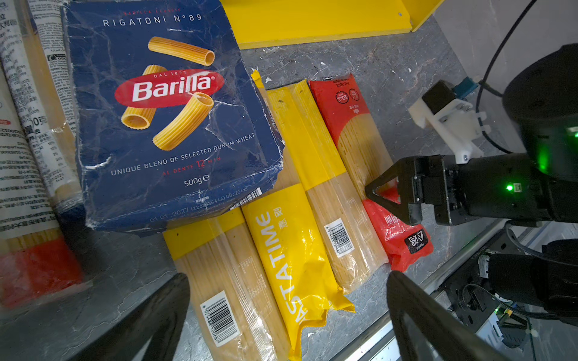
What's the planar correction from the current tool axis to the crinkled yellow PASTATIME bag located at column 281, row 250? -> left 0.5 cm; down 7.7 cm
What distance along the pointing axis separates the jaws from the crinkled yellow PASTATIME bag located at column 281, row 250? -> about 9.4 cm
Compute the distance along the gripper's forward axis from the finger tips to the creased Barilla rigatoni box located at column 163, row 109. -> about 11.6 cm
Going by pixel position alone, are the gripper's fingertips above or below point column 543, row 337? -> above
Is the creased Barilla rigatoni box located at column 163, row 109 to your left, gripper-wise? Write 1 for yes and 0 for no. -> 1
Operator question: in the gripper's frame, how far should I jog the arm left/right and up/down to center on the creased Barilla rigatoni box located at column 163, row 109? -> left 10.5 cm; up 5.4 cm
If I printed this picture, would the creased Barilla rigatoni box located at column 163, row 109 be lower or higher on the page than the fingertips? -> higher
